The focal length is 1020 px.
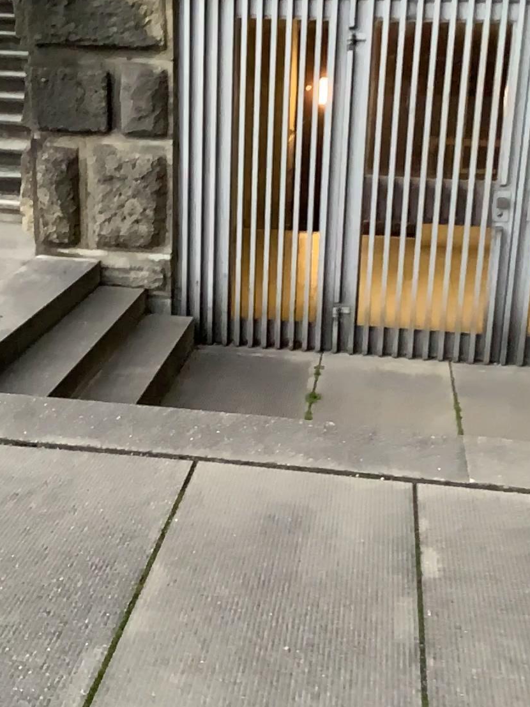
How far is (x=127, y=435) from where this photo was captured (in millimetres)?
3677

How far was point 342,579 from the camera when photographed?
2.83m

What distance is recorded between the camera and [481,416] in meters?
4.07

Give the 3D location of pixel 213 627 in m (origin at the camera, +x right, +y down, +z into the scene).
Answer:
(-0.13, 0.69, 2.59)

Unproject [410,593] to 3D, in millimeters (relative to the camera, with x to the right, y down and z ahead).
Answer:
(388, 644, 2775)

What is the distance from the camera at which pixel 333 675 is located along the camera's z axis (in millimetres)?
2432

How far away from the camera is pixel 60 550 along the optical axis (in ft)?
9.51

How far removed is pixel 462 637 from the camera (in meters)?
2.60

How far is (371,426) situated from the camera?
12.7 feet

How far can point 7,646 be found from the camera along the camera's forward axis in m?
2.46

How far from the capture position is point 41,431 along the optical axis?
3.68m

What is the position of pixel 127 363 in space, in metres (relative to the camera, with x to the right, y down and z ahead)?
(-0.66, 0.05, 4.85)
